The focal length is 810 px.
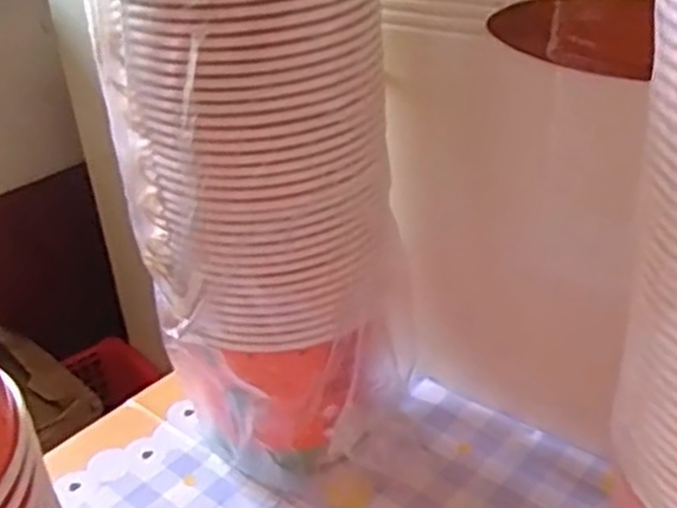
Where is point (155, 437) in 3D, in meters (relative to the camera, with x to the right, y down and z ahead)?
(-0.151, 0.151, 0.674)

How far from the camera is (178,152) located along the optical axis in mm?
485

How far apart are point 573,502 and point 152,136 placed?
0.39m

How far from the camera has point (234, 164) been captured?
1.560ft

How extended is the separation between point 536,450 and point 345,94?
32.3 centimetres

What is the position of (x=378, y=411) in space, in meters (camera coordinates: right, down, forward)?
(0.029, 0.115, 0.602)

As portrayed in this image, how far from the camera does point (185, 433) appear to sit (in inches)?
26.92

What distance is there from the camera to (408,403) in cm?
68.6

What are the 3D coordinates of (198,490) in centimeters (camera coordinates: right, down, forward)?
(-10.7, 18.0, 62.7)

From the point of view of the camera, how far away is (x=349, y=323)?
549 millimetres

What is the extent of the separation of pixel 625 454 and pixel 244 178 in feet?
0.84

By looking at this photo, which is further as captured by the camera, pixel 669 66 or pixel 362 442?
pixel 362 442

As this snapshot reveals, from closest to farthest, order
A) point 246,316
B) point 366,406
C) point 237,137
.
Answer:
1. point 237,137
2. point 246,316
3. point 366,406

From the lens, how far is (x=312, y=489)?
2.023 feet

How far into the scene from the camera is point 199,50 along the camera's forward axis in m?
0.45

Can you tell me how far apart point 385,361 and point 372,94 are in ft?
0.64

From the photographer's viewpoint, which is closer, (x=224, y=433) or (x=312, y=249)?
(x=312, y=249)

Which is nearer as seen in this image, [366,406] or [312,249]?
[312,249]

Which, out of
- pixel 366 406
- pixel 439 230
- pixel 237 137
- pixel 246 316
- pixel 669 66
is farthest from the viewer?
pixel 439 230

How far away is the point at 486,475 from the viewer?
62.3cm

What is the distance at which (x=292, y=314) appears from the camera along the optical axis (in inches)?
21.08

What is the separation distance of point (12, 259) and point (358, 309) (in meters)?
0.73

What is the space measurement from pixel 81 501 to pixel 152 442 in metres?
0.07
